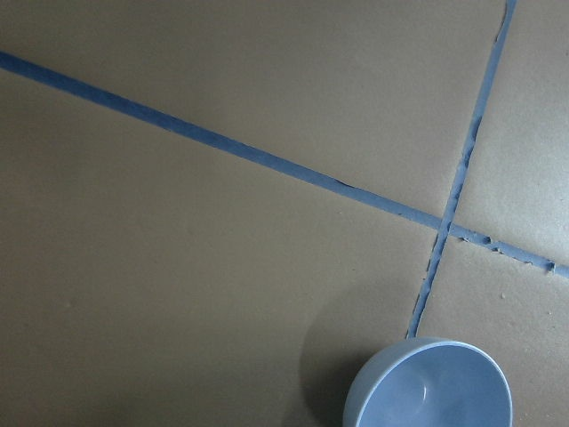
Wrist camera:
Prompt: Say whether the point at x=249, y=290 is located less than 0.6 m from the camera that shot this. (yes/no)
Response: yes

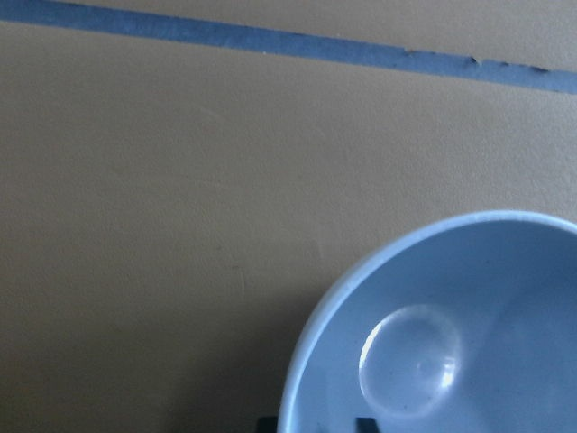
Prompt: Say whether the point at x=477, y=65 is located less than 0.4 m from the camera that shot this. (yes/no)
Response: yes

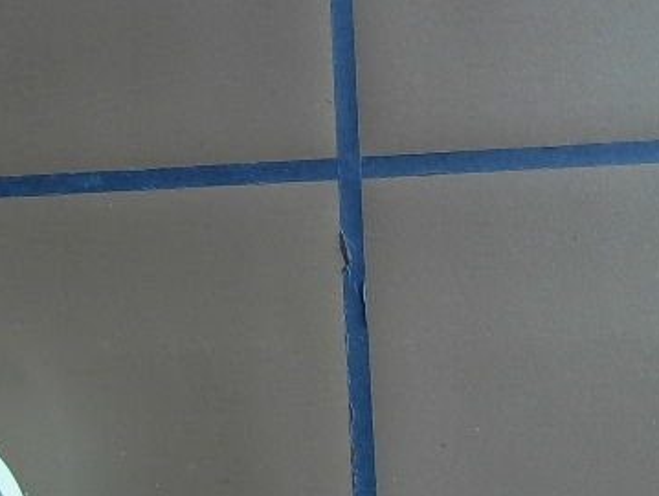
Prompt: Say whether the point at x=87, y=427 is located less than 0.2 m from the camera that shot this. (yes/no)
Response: no

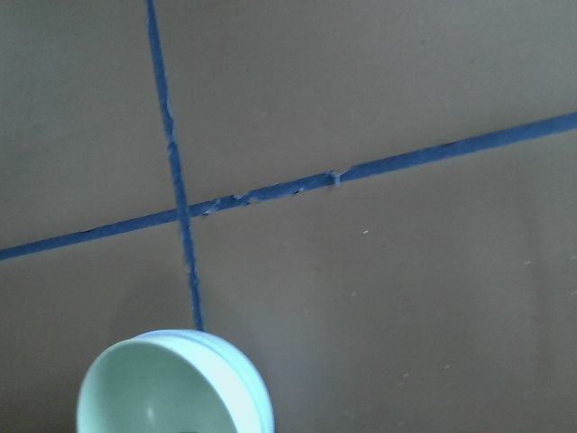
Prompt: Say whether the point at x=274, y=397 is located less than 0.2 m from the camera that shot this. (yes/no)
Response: no

